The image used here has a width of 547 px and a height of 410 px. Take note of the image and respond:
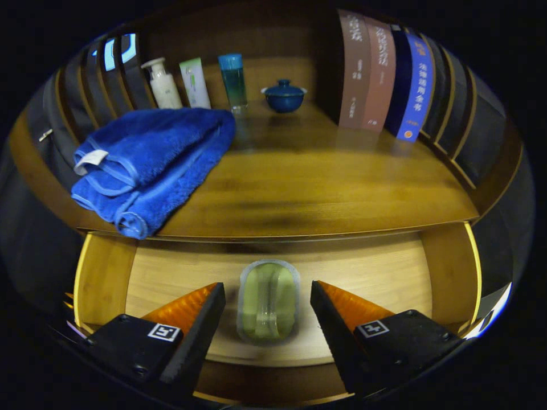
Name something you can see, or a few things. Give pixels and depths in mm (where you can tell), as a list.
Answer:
- countertop [308, 183]: 169 mm
- white pump bottle [163, 84]
- clear lid [268, 302]
- wooden drawer [106, 273]
- teal bottle [233, 80]: 235 mm
- blue lidded bowl [284, 96]: 233 mm

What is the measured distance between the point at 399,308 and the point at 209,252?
298 millimetres

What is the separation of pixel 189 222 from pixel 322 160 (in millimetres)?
150

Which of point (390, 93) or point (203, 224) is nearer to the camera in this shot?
point (203, 224)

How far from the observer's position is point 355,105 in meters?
0.209

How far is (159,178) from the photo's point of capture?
14.1 centimetres

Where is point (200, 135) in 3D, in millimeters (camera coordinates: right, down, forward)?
(-71, -81, 164)

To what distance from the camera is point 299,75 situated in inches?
11.48

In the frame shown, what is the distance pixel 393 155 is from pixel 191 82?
336mm

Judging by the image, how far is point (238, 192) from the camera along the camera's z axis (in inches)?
6.49

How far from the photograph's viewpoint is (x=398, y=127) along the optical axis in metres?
0.216

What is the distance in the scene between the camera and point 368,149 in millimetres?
206

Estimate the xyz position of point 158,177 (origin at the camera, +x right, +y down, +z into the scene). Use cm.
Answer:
(-10.1, -2.9, 14.1)

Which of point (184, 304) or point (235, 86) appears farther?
point (235, 86)

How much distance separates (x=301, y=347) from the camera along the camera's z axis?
157 millimetres

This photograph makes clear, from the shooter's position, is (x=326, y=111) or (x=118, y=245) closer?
(x=118, y=245)

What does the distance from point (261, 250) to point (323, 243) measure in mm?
89

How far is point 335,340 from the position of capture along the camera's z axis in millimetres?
73
